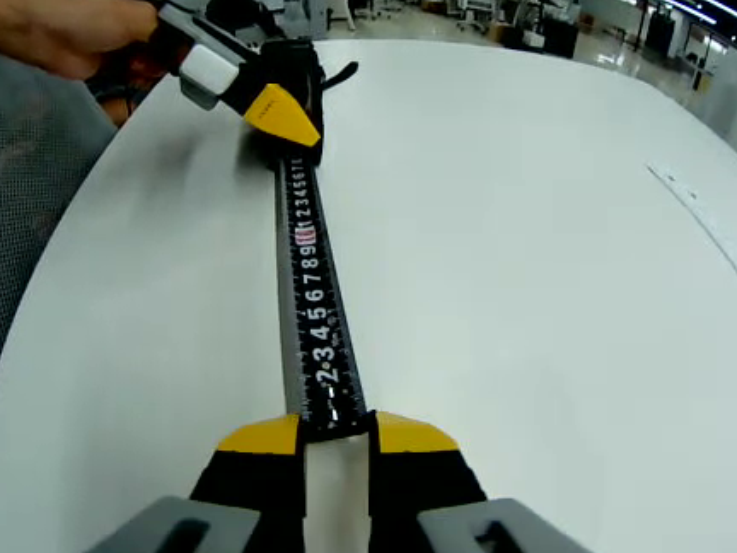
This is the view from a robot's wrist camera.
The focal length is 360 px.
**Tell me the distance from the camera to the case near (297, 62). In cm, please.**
21.2cm

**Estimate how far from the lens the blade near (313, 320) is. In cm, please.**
15.2cm

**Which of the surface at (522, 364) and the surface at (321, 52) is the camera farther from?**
the surface at (321, 52)

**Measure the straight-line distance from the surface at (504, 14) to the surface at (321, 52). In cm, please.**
484.2cm

